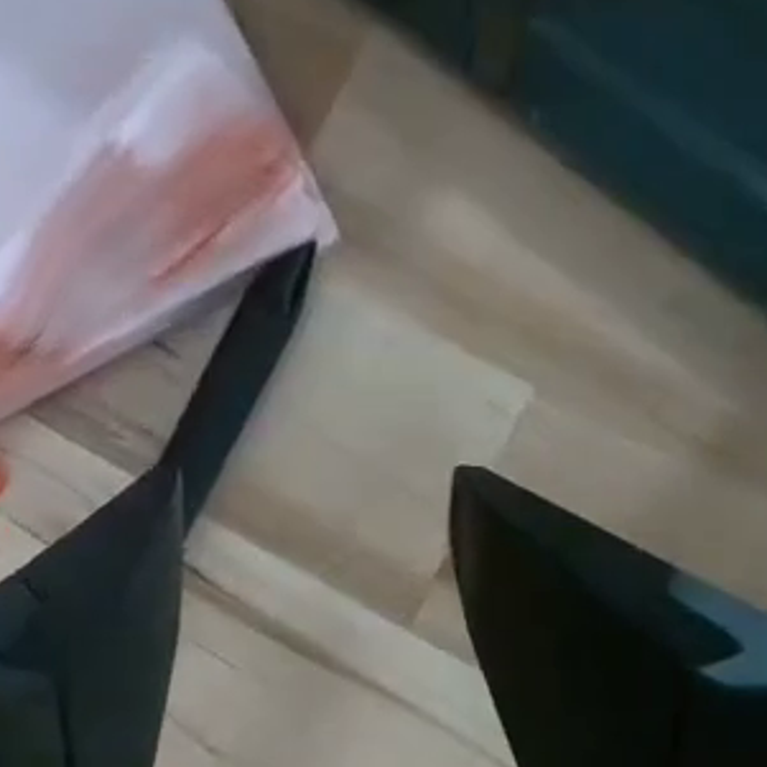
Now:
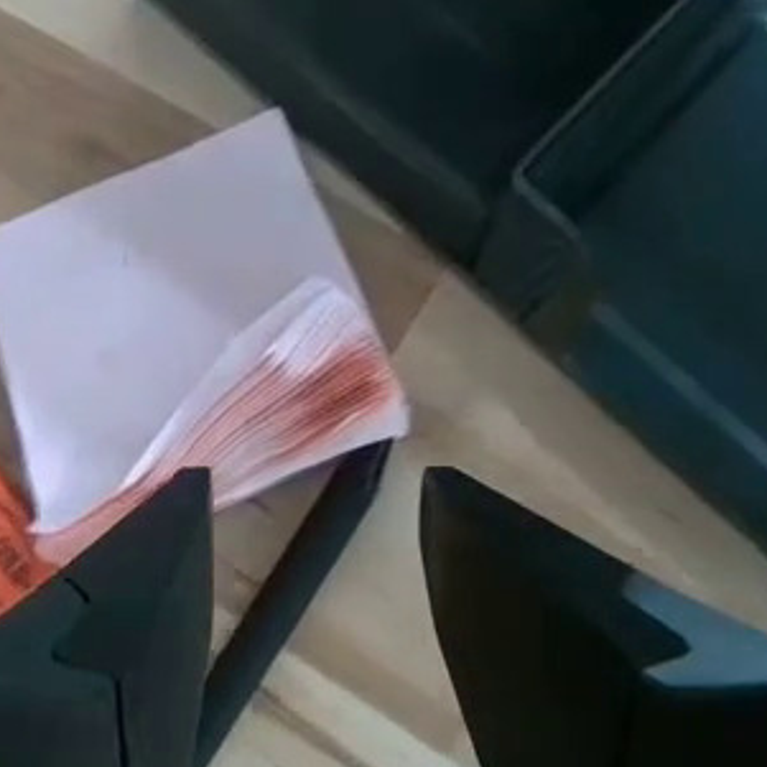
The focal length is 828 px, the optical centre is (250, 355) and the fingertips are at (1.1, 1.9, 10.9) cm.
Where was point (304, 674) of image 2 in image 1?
[226, 540]
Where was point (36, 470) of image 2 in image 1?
out of view
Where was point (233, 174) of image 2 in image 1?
out of view
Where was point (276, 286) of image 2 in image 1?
[132, 61]
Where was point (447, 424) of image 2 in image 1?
[385, 222]
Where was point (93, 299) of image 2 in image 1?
out of view
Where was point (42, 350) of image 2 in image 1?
out of view
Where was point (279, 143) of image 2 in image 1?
out of view
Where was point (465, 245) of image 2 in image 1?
out of view
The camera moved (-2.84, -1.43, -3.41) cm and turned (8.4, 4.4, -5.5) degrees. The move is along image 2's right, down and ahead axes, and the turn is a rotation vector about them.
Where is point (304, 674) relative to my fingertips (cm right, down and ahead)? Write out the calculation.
In image 1: (226, 540)
Lens distortion: small
With the camera's turn undone = (226, 540) rotated by (-8.4, -4.4, 5.5) degrees = (135, 668)
Shift in x = 135 − 304 = -169 px
Pixels from centre = 135 − 250 = -115 px
Depth = (focal length × move right − pixels from centre × move ahead) / shift = (828 × (-2.84) − (-115) × (-3.41)) / (-169) = (-2351.52 − 392.15) / (-169) = -2743.67 / (-169) = 16.2 cm
Right of the camera = (x − centre x) × depth / focal length = (304 − 250) × 16.2 / 828 = 1.1 cm
Down from the camera = (y − centre y) × depth / focal length = (674 − 355) × 16.2 / 828 = 6.2 cm
Offset = (right, down, depth) − fingertips = (1.1, 6.2, 16.2) − (1.1, 1.9, 10.9) = (0.0, 4.3, 5.3) cm
Would closing now pinch that exact spot? no
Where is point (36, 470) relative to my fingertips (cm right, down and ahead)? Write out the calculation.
In image 1: out of view, so can't triangulate
Depth by eye ≈ 16.2 cm
Right of the camera = (x − centre x) × depth / focal length = (36 − 250) × 16.2 / 828 = -4.2 cm
Down from the camera = (y − centre y) × depth / focal length = (470 − 355) × 16.2 / 828 = 2.2 cm
Offset = (right, down, depth) − fingertips = (-4.2, 2.2, 16.2) − (1.1, 1.9, 10.9) = (-5.3, 0.3, 5.3) cm
Would closing now pinch that exact spot? no
